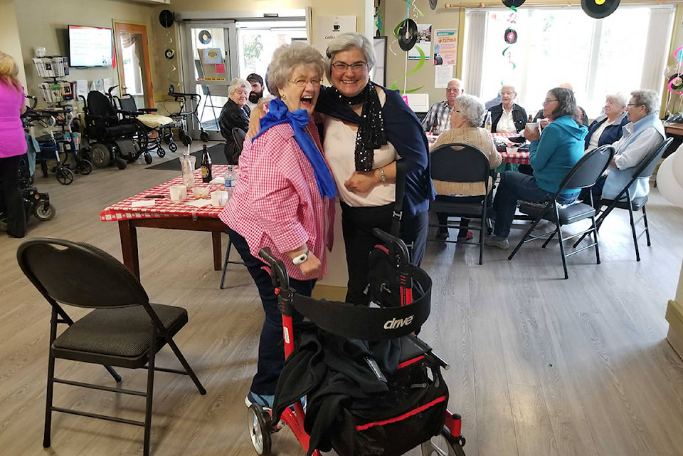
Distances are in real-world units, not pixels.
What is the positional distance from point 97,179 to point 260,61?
13.4 ft

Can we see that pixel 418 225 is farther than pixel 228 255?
No

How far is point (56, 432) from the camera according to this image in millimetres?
2039

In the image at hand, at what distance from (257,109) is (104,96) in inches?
251

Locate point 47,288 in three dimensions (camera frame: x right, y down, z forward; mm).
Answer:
(-1002, 205, 1806)

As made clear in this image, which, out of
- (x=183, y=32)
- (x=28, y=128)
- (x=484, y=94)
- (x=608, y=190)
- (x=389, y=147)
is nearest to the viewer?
(x=389, y=147)

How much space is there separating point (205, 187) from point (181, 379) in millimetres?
1014

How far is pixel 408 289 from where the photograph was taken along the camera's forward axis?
1.67 metres

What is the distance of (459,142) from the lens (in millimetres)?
3654

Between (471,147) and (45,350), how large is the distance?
272 centimetres

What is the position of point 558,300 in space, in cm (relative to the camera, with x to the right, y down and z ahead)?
(130, 43, 317)

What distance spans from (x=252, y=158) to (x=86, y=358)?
3.03 feet

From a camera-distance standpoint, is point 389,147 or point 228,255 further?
point 228,255

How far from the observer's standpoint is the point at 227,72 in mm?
9398

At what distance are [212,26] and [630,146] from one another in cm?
737

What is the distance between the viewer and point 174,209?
97.7 inches

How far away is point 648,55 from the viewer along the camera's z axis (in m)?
6.91

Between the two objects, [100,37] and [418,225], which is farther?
[100,37]

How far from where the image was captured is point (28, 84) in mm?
6719

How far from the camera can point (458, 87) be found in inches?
225

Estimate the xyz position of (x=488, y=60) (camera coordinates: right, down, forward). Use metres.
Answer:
(2.08, -2.37, 7.49)

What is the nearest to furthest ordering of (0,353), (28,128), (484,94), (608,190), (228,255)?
(0,353) < (228,255) < (608,190) < (28,128) < (484,94)

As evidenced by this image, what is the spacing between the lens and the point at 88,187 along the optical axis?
238 inches
